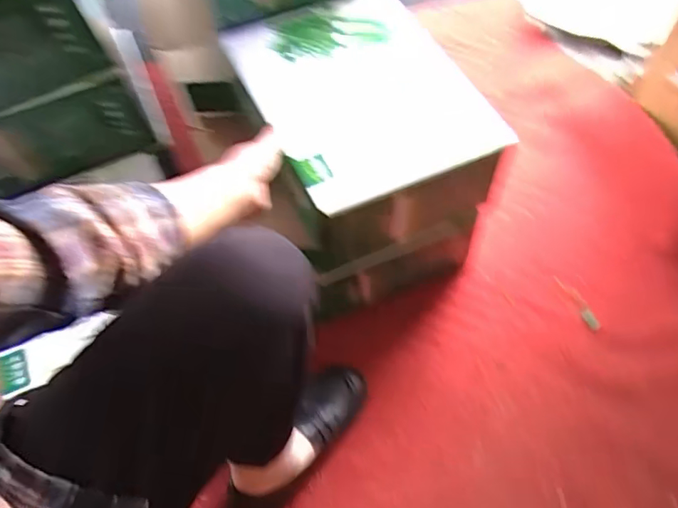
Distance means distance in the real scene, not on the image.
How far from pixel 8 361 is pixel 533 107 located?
3.257 ft

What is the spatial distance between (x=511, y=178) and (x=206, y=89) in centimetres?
56.0

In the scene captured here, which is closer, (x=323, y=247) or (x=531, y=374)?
(x=323, y=247)

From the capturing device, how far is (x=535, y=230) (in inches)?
34.80

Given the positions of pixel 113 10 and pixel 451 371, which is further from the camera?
pixel 113 10

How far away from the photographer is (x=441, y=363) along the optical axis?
75.8cm

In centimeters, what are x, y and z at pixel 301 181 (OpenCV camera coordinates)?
(-4.2, -8.7, 62.0)

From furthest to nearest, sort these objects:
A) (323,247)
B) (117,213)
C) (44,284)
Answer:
(323,247)
(117,213)
(44,284)

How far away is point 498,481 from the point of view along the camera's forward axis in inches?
25.83

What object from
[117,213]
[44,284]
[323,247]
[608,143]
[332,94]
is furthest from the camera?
[608,143]

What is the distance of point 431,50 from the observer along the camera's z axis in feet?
2.40

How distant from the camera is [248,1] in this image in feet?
2.56

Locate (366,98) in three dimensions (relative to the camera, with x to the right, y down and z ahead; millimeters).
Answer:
(49, -251, 835)

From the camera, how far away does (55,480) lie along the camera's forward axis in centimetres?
37.0

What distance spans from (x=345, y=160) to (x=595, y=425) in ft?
2.01

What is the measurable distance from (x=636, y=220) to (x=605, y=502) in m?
0.47

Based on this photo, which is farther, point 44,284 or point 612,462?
point 612,462

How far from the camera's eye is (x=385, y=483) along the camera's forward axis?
67.3cm

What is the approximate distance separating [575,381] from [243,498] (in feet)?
1.68

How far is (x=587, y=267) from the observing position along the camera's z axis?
82.7 cm

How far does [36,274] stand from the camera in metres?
0.35

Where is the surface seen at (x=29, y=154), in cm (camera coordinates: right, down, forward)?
(-47.1, -14.9, 83.0)

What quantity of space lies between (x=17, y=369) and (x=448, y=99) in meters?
0.72
